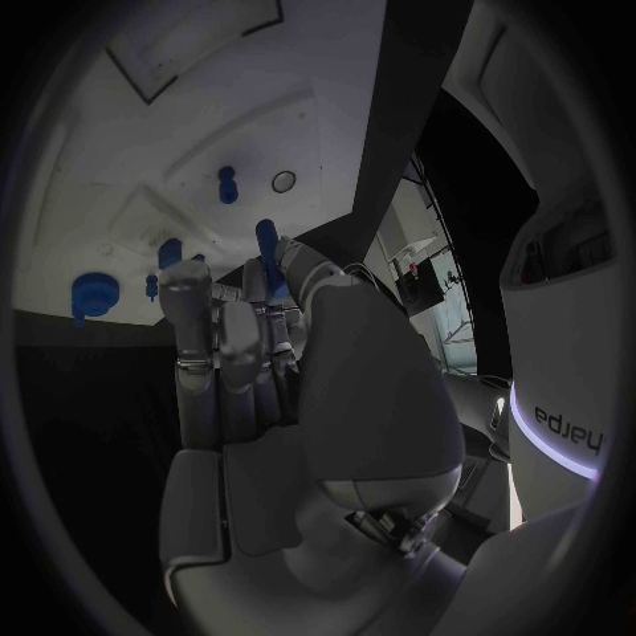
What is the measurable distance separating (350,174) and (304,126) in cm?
8.5

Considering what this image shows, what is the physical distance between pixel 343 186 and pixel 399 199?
1.48 metres

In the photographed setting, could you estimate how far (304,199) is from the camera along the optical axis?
0.562ft

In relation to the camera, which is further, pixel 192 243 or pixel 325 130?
pixel 192 243

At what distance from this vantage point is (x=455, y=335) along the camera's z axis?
2812mm

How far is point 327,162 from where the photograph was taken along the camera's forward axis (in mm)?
142

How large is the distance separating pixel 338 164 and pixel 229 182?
0.344 ft

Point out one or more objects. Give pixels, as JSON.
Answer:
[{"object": "slim blue peg", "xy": [266, 251]}]

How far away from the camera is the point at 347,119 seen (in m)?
0.11

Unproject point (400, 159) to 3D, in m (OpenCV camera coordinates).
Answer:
(0.105, -0.153, 0.167)

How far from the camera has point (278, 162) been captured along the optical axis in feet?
0.39

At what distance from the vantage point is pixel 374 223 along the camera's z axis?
30.3 cm

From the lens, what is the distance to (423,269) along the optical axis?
4.603 ft

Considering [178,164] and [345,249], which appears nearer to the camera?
[178,164]

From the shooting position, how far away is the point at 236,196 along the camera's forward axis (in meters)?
0.11

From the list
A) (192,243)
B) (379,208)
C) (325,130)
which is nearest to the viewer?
(325,130)

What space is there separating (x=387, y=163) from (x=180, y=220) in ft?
0.73

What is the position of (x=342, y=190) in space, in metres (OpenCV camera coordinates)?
(0.034, -0.120, 0.188)
